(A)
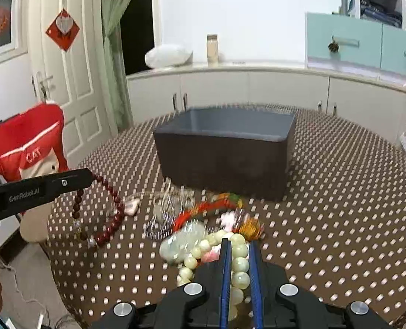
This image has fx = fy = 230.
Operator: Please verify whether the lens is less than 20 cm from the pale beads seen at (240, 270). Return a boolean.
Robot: true
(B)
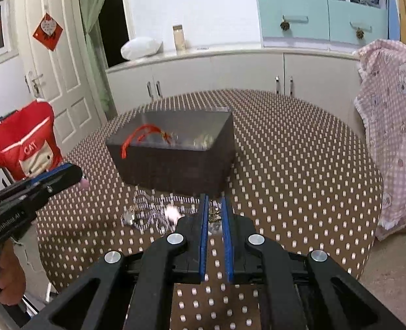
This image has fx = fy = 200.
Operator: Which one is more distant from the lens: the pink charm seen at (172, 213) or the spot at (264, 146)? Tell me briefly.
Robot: The spot at (264, 146) is further away.
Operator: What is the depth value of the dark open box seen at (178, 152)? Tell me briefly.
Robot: Roughly 19.6 cm.
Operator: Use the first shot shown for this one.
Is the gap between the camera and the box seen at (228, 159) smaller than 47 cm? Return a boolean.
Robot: true
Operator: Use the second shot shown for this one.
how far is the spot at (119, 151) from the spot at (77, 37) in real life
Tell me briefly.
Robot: approx 229.9 cm
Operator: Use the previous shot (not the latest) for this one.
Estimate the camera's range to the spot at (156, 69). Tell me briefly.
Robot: Roughly 141.8 cm.
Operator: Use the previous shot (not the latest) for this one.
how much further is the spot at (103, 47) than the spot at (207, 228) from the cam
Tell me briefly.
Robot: The spot at (103, 47) is farther by 179.5 cm.
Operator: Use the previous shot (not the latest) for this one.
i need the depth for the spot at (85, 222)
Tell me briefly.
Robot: Around 22.5 cm.
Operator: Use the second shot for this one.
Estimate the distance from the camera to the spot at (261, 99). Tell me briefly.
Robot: The depth is 44.0 cm.
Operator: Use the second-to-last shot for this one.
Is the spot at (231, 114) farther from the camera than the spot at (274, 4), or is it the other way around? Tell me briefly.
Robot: It would be the spot at (274, 4).
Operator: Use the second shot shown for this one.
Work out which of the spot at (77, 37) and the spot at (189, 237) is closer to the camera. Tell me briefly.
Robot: It's the spot at (189, 237).
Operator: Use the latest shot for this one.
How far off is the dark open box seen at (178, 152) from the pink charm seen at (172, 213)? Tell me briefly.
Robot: I'd say 6.4 cm.
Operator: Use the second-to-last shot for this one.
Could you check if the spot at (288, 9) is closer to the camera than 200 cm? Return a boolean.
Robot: true
